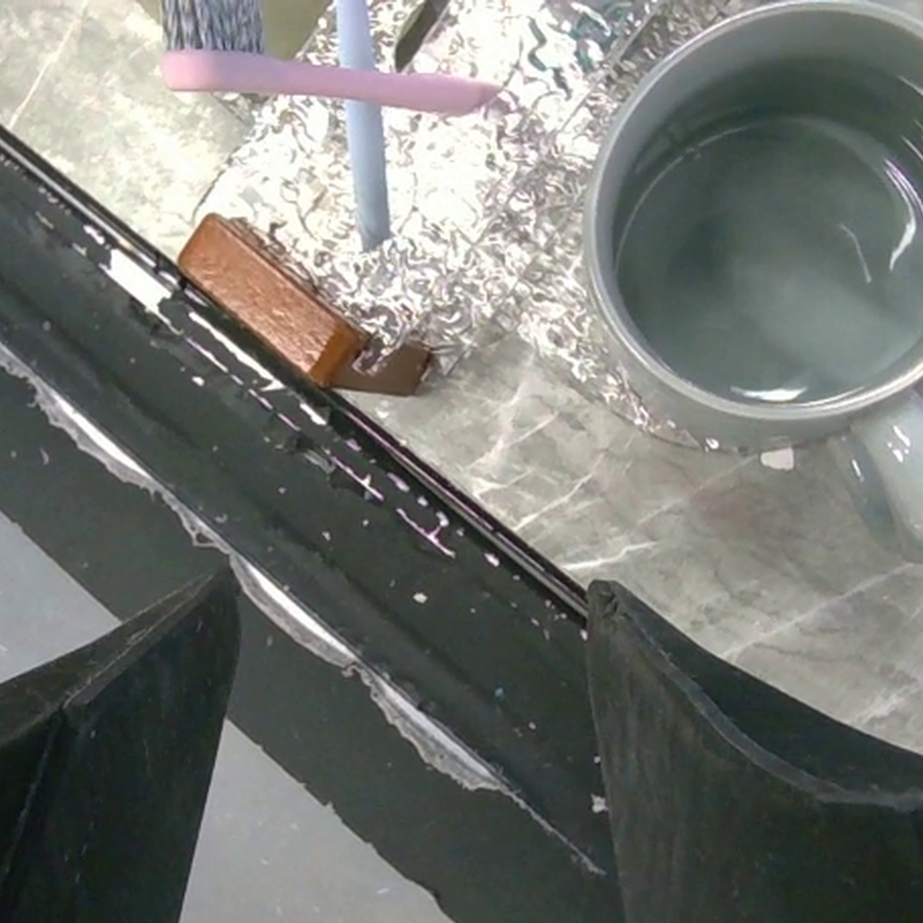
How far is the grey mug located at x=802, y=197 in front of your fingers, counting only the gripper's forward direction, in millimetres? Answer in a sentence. The along-axis distance from the fingertips to the grey mug located at x=802, y=197 works out to 150 millimeters.
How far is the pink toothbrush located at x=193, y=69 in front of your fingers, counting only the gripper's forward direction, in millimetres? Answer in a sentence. The along-axis distance from the fingertips to the pink toothbrush located at x=193, y=69 works out to 44 millimeters.
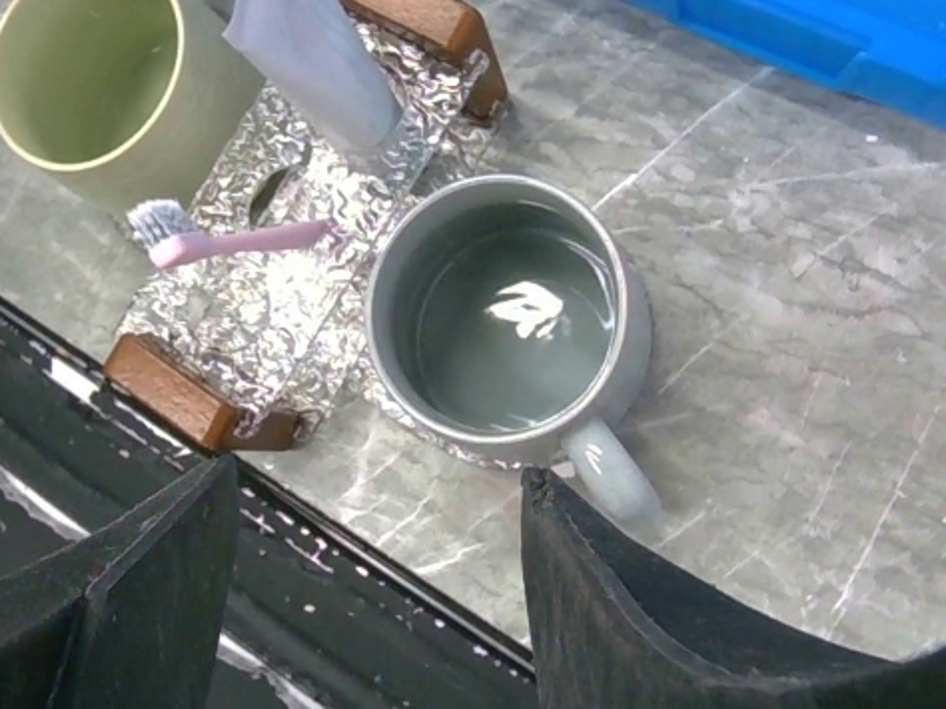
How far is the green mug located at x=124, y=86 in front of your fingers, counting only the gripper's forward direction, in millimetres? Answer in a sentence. The along-axis distance from the fingertips to the green mug located at x=124, y=86 works out to 293 millimeters.
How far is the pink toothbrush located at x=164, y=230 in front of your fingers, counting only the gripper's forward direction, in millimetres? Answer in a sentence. The along-axis distance from the fingertips to the pink toothbrush located at x=164, y=230 works out to 83 millimeters.
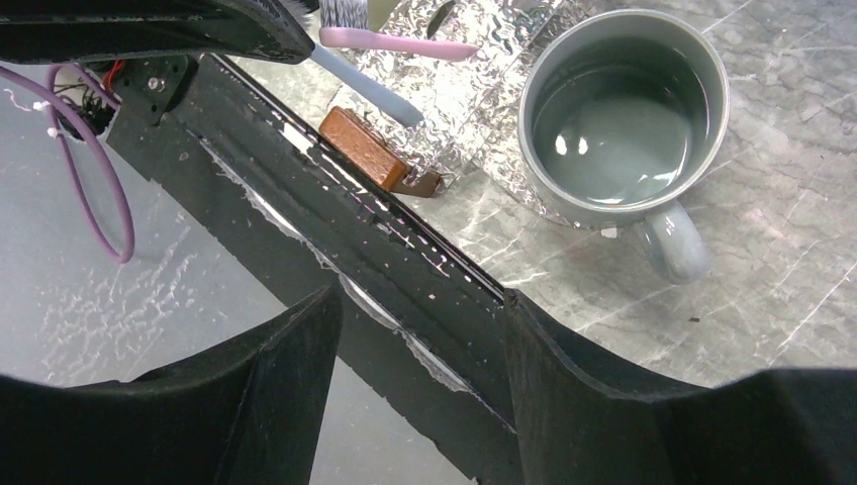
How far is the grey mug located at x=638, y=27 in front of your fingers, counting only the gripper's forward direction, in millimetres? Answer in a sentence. The along-axis distance from the fingertips to the grey mug located at x=638, y=27 works out to 121 millimeters.
